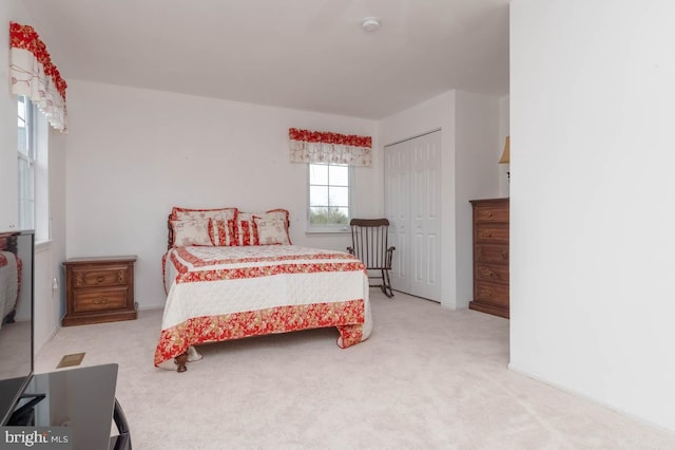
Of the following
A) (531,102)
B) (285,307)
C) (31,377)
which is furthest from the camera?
(285,307)

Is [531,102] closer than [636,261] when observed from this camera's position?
No

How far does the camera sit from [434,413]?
76.4 inches

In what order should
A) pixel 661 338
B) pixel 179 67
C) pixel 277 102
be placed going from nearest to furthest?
pixel 661 338
pixel 179 67
pixel 277 102

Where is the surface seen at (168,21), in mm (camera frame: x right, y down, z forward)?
(-1213, -1455, 2789)

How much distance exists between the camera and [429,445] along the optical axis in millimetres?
1670

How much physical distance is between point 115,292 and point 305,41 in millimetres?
2891

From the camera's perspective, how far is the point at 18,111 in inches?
99.3

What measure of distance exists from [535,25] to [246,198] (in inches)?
135

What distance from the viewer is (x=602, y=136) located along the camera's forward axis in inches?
79.9

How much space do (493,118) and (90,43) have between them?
4.04 m

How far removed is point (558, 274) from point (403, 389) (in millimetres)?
1114

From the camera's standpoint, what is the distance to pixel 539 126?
2.35 m

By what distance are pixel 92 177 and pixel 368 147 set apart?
336 centimetres

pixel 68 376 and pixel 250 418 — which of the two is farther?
pixel 250 418

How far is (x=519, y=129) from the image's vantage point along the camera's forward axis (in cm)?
248

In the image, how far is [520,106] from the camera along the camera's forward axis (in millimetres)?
2471

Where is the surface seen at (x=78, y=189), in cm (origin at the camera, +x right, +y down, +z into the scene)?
(-266, -36, 399)

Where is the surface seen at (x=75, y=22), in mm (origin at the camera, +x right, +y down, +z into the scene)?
(-1891, -1458, 2809)

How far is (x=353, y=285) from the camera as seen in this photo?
310cm

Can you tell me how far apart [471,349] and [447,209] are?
1824 millimetres

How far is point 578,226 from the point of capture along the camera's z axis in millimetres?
2148

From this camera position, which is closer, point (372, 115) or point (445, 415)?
point (445, 415)
